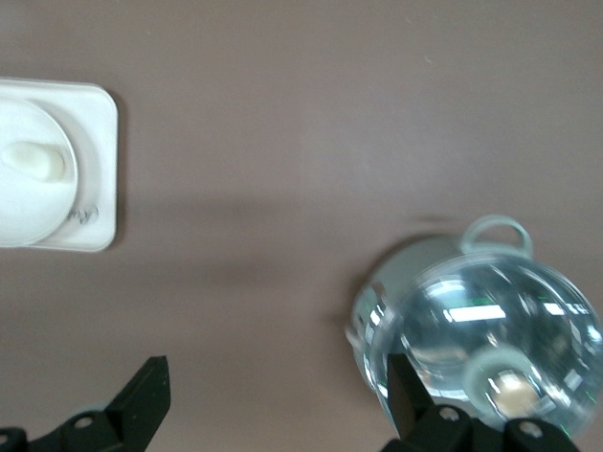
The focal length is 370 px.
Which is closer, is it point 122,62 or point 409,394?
point 409,394

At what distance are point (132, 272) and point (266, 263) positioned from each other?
190mm

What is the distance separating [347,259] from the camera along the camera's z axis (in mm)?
511

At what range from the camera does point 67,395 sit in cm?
54.5

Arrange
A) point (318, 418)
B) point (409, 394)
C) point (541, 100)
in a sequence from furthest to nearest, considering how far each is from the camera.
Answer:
point (318, 418) > point (541, 100) > point (409, 394)

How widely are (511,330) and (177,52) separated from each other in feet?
1.836

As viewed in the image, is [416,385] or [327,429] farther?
[327,429]

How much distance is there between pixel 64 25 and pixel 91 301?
1.227 feet

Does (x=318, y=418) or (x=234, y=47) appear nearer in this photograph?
(x=234, y=47)

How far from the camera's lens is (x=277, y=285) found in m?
0.518

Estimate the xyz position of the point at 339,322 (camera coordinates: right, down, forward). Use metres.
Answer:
(0.053, 0.136, 0.522)

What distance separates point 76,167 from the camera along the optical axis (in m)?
0.498

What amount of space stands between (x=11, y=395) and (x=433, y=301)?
2.049ft

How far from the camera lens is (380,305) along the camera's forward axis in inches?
16.12

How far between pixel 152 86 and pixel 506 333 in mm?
560

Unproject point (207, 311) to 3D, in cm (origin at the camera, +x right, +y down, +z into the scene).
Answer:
(-13.4, 12.2, 52.5)

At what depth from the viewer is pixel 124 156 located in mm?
502

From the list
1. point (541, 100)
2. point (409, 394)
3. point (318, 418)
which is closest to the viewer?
point (409, 394)

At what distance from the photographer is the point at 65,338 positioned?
53.5 centimetres

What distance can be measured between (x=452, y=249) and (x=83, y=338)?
0.518m

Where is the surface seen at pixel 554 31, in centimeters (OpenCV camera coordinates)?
(32.3, -24.9, 46.8)

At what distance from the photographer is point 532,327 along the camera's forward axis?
0.445 meters

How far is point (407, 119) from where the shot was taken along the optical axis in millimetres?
486
